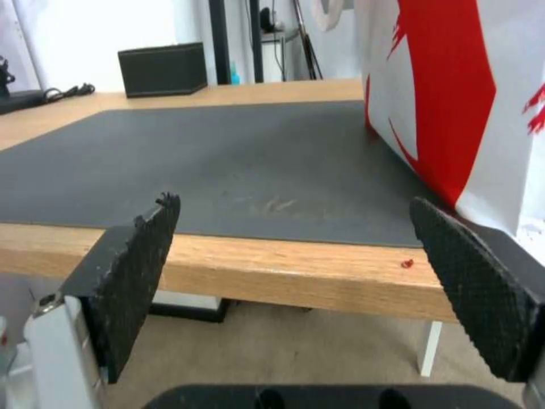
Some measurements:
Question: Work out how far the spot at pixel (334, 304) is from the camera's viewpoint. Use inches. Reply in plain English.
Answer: The scene depth at the spot at pixel (334, 304) is 7.5 inches.

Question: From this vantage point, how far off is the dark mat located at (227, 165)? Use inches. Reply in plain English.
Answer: The estimated depth of the dark mat located at (227, 165) from the camera is 13.4 inches.

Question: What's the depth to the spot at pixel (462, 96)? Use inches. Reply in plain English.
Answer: Judging by eye, the spot at pixel (462, 96) is 6.6 inches from the camera.

